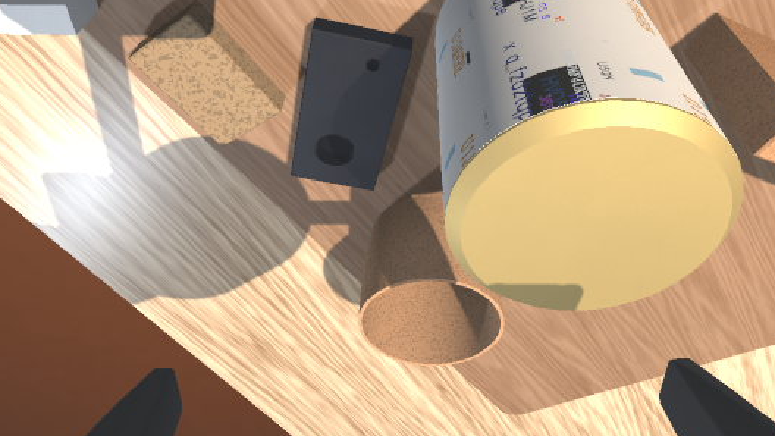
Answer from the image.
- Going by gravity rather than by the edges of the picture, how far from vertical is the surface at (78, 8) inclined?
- 0°
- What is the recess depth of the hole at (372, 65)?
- 0.2 inches
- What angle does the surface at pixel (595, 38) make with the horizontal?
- 90°
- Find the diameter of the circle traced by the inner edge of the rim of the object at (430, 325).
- 2.5 inches
